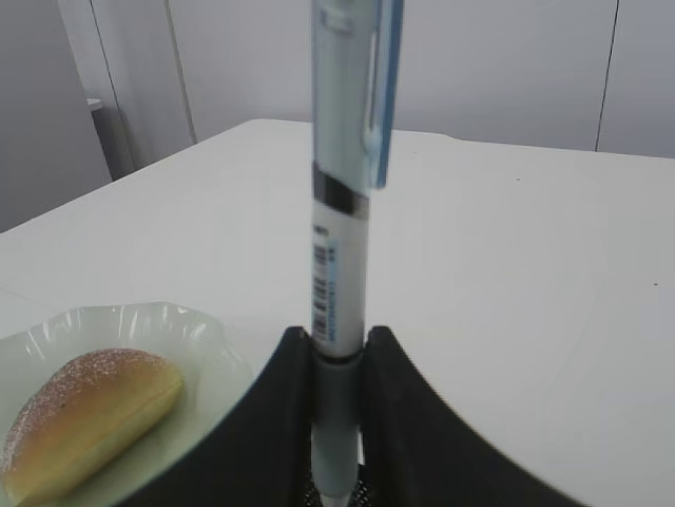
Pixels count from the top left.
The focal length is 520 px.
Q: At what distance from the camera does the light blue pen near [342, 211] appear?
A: 3.7 in
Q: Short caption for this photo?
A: Gripper view over a white table
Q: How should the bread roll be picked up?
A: Gently, without squashing it
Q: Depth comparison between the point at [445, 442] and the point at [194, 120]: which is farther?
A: the point at [194, 120]
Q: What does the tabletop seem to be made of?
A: It seems to be a smooth white laminate or plastic.
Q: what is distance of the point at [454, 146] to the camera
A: 33.3 in
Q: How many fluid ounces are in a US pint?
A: There are 16 US fluid ounces in a US pint.
